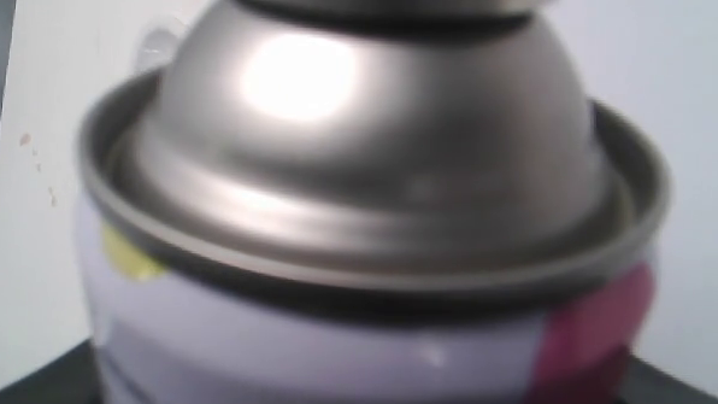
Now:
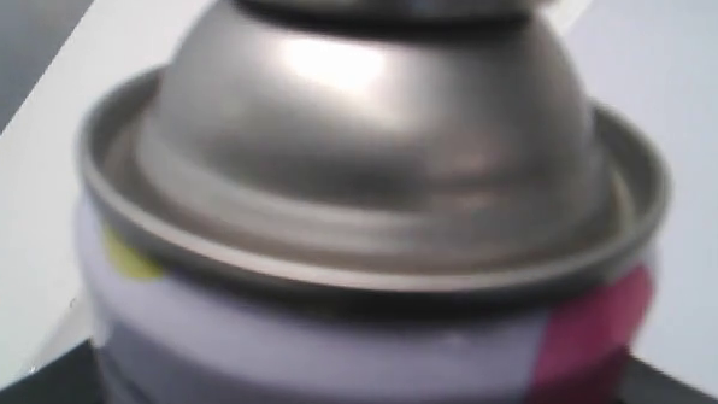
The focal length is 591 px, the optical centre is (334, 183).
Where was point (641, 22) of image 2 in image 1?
out of view
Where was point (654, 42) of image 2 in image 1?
out of view
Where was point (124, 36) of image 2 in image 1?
out of view
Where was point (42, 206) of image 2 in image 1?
[65, 100]
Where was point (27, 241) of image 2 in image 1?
[65, 139]
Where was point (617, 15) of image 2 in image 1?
out of view
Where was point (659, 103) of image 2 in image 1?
out of view
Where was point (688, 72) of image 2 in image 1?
out of view
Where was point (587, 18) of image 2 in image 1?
out of view
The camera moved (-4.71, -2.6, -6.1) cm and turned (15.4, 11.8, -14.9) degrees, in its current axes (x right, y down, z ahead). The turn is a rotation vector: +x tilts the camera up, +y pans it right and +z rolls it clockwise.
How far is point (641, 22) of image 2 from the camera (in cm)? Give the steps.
Same point in image 1: out of view, so can't triangulate
Depth ≈ 24.5 cm
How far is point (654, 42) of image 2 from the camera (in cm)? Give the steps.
Same point in image 1: out of view, so can't triangulate
Depth ≈ 23.9 cm
